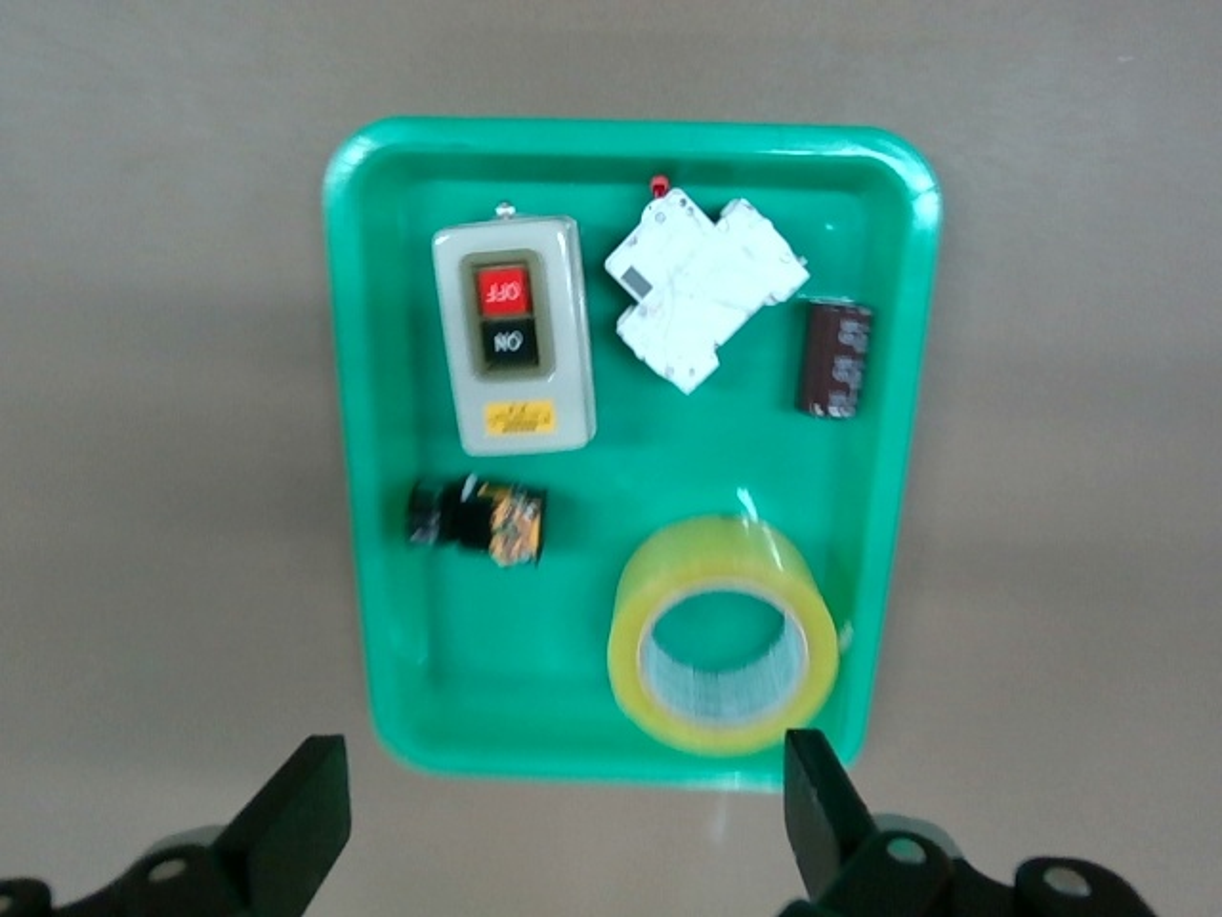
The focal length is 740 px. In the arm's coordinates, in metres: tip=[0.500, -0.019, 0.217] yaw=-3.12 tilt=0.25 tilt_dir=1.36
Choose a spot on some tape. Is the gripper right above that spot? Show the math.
Tape: at (739, 707)
Going straight down, the gripper lands at: (620, 445)
Offset right in the image ≈ 0.060 m
Offset up in the image ≈ -0.130 m
Image right, in the arm's axes = (cos(yaw), sin(yaw)) = (cos(-3.12), sin(-3.12)) = (-1.000, -0.022)
Image up, in the arm's axes = (-sin(yaw), cos(yaw)) = (0.022, -1.000)
Move = offset right × image right + offset up × image up = 0.060 × (-1.000, -0.022) + (-0.130) × (0.022, -1.000) = (-0.063, 0.129) m
New position = tip + move = (0.500, -0.019) + (-0.063, 0.129) = (0.437, 0.110) m
Distance to move = √((-0.063)² + 0.129²) = 0.144 m
Lined up (within 0.02 m)? 0.144 ≥ 0.02, so no
